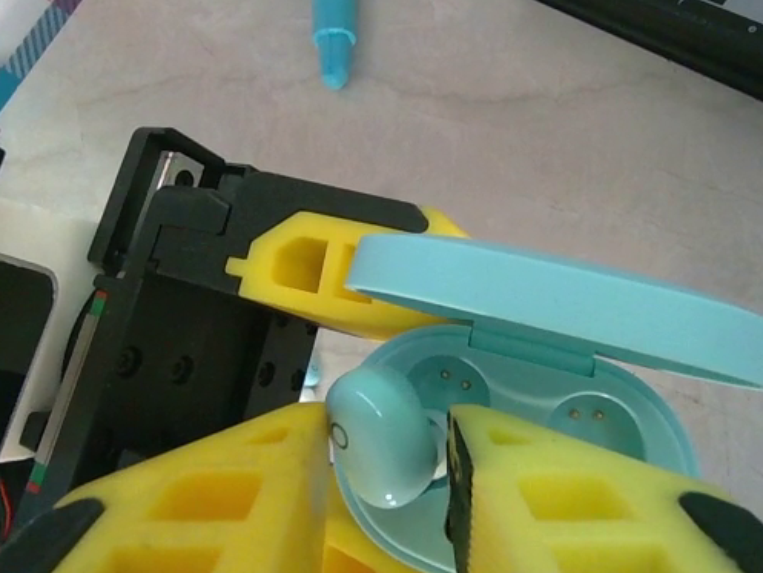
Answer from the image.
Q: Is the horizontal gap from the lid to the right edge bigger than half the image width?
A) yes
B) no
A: B) no
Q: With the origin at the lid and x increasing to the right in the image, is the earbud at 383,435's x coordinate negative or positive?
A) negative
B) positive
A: A) negative
